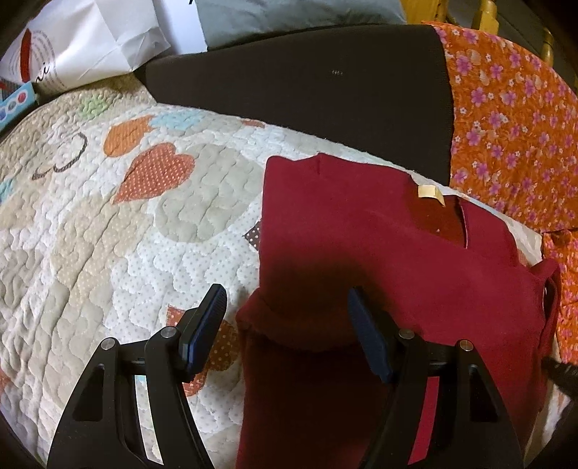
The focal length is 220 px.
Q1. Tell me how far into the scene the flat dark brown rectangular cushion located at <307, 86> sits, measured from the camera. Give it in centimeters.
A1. approximately 28.6 centimeters

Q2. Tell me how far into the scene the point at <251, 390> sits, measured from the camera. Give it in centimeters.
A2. approximately 10.7 centimeters

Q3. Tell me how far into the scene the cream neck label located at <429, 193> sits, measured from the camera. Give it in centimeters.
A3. approximately 23.3 centimeters

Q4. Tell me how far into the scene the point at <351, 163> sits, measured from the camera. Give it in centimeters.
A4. approximately 21.3 centimeters

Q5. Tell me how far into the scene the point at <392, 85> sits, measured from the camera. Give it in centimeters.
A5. approximately 24.9 centimeters

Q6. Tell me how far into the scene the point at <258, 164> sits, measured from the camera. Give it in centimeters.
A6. approximately 22.8 centimeters

